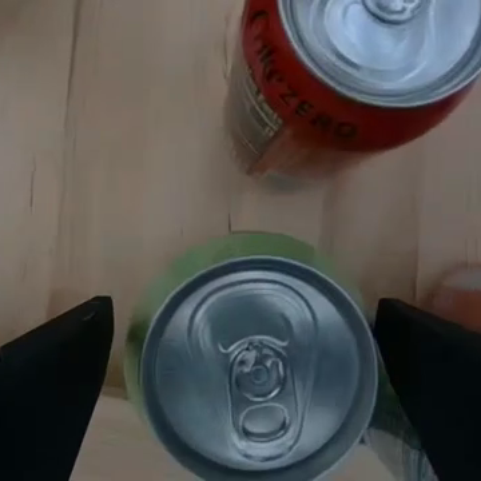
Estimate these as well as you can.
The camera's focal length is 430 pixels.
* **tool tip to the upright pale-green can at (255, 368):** 1.3 cm
